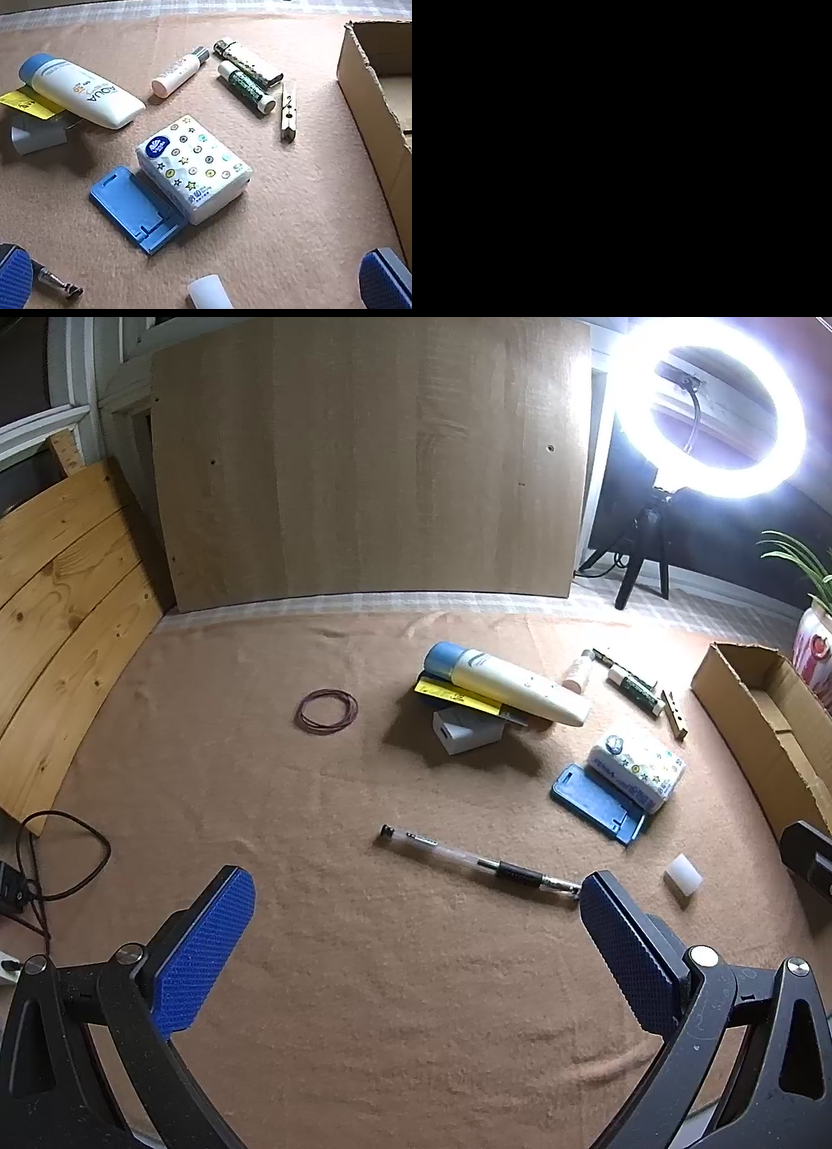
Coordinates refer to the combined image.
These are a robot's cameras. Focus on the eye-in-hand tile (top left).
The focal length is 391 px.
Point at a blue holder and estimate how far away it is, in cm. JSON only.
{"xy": [133, 216], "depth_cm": 27.6}
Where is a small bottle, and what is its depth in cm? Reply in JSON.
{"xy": [177, 75], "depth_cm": 35.9}
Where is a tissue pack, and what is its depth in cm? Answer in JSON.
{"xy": [193, 169], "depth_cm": 27.1}
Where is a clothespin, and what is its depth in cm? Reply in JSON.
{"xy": [289, 112], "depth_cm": 32.4}
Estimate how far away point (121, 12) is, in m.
0.479
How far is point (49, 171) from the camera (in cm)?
31.2
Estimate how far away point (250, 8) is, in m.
0.465
